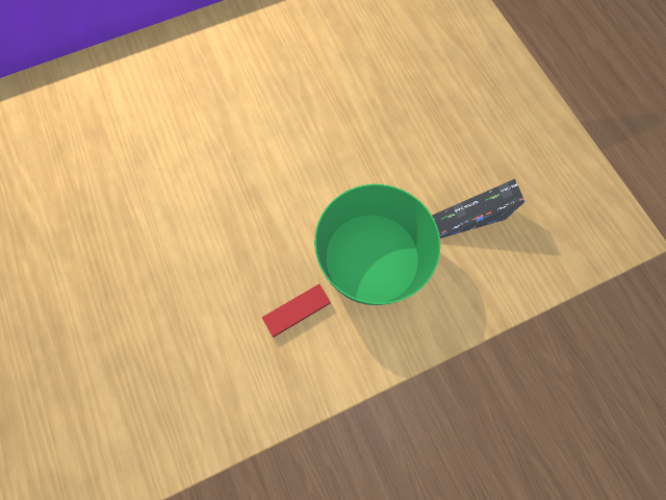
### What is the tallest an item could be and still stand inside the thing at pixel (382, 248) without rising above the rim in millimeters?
87 millimetres.

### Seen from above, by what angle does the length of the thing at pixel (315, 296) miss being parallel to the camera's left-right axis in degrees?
31°.

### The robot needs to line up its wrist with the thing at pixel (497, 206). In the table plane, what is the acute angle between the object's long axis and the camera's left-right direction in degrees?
17°.

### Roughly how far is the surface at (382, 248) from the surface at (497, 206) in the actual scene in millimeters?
192 millimetres.

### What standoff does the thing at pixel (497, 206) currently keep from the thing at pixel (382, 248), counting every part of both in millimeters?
20 millimetres.

